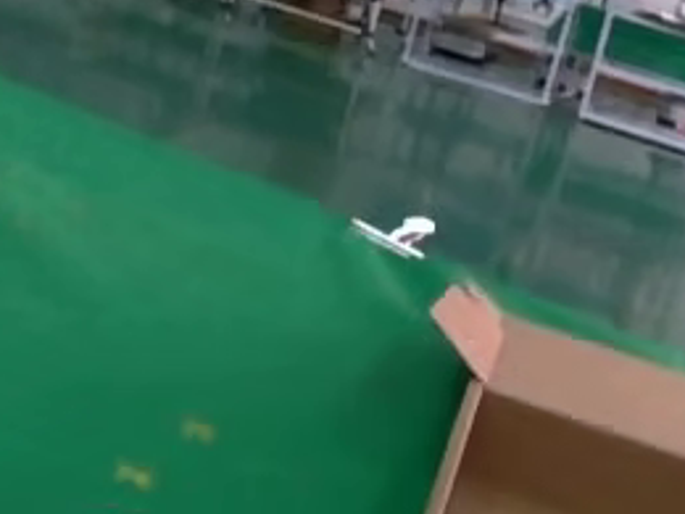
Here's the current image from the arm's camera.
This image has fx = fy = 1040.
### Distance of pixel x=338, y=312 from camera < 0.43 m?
No.

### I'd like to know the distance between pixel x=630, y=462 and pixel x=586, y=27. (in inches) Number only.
191.0

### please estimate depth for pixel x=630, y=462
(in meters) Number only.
0.521

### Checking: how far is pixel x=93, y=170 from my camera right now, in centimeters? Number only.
82.5

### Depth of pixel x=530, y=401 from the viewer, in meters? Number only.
0.529

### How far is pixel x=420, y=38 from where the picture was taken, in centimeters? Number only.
541.5

